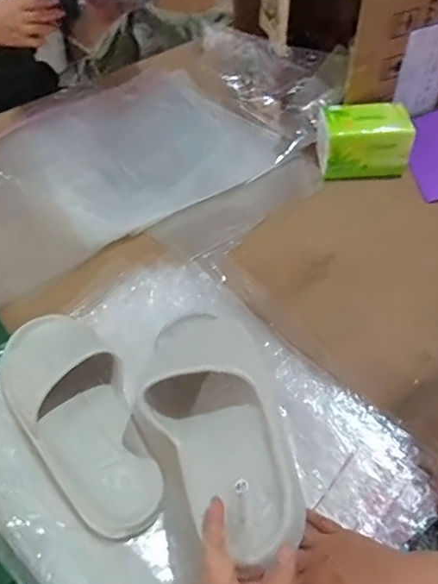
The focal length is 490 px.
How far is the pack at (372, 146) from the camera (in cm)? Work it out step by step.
Endpoints: (316, 141), (414, 141)
Actual span ≈ 15.8 cm
Apparent span = 414 − 316 = 98 px
Depth = focal length × actual span / apparent span = 490 × 15.8 / 98 = 79.0 cm
